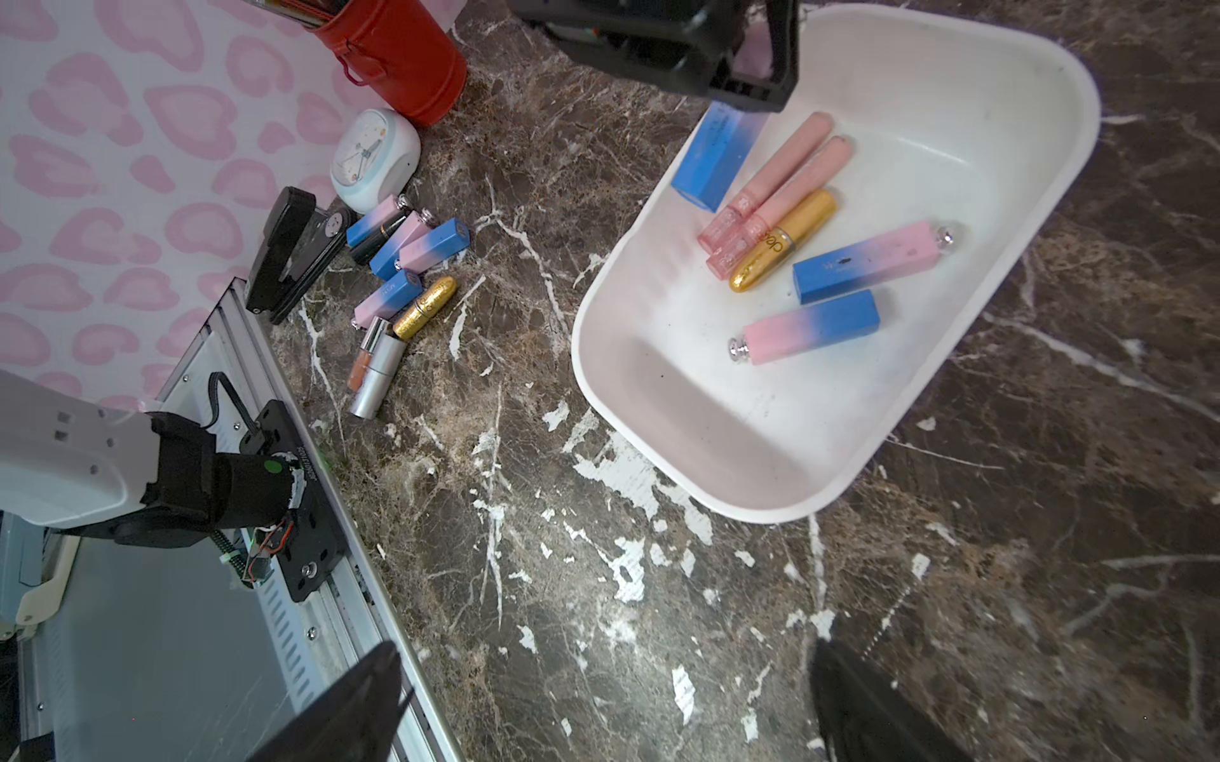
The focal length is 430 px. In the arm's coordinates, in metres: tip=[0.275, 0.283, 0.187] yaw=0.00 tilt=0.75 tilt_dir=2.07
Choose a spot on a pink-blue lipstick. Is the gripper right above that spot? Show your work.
Pink-blue lipstick: at (712, 155)
Spot straight below the gripper: (729, 523)
Error right in the picture ~ 0.011 m (as if seen from straight overhead; perspective puts the point's pixel left of the landing spot)
Error up in the picture ~ 0.173 m
Picture right, in the arm's axes = (cos(yaw), sin(yaw)) = (cos(0.00), sin(0.00)) = (1.000, 0.000)
Picture up, in the arm's axes = (-sin(yaw), cos(yaw)) = (0.000, 1.000)
Move = error right * picture right + error up * picture up = 0.011 * (1.000, 0.000) + 0.173 * (0.000, 1.000) = (0.011, 0.173) m
Goal = tip + move = (0.275, 0.283) + (0.011, 0.173) = (0.286, 0.456) m
Length of the move = sqrt(0.011**2 + 0.173**2) = 0.173 m
Lined up (within 0.02 m)? 0.173 >= 0.02, so no
